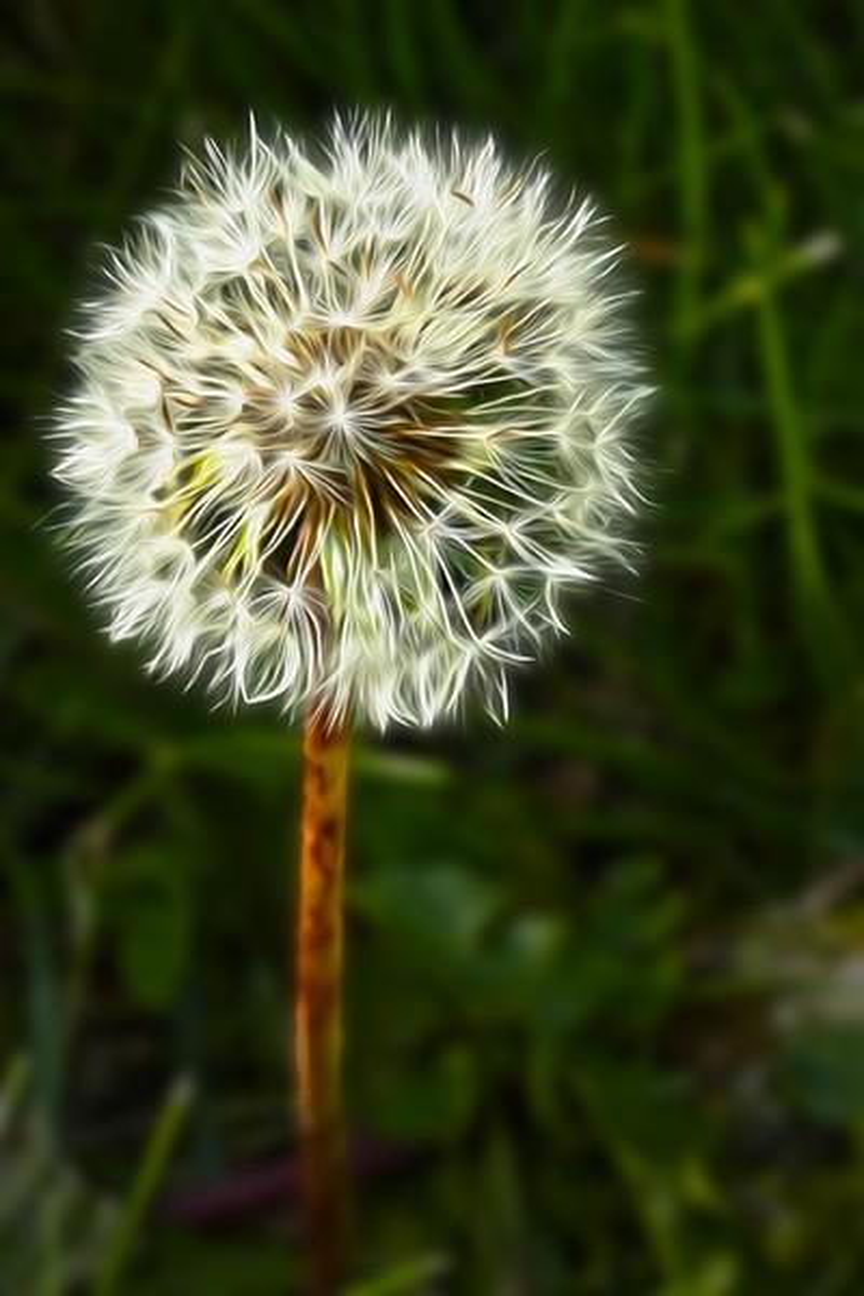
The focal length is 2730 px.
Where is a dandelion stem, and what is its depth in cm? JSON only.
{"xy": [322, 1005], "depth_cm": 20.5}
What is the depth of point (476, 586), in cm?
19.5
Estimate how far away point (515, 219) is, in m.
0.206
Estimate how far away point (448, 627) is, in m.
0.192
